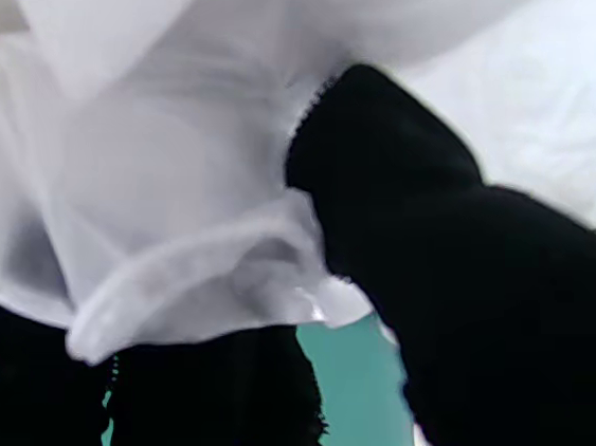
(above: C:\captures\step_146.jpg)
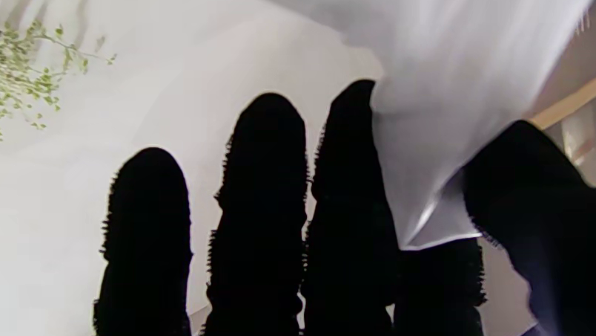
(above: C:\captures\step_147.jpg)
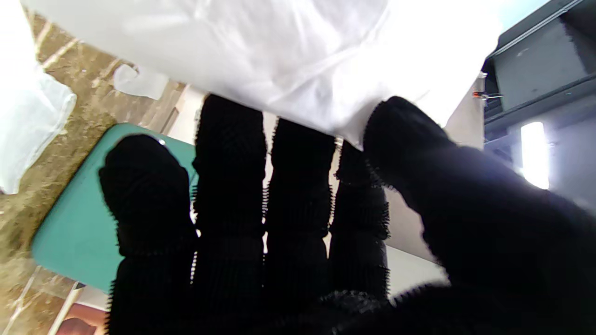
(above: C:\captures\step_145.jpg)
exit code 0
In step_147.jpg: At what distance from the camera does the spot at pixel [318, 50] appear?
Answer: about 23.5 inches
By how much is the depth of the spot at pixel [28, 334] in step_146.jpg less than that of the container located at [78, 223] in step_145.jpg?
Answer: 9.2 inches
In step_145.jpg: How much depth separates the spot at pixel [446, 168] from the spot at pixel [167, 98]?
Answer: about 20.6 inches
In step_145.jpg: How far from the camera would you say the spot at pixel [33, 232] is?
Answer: about 12.4 inches
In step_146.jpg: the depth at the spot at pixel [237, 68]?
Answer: about 3.3 inches
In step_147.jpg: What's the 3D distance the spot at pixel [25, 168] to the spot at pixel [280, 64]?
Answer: about 13.9 inches
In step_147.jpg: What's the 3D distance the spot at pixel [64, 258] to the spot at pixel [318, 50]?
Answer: about 18.2 inches
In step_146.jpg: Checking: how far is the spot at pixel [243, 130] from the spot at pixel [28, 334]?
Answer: about 2.0 inches
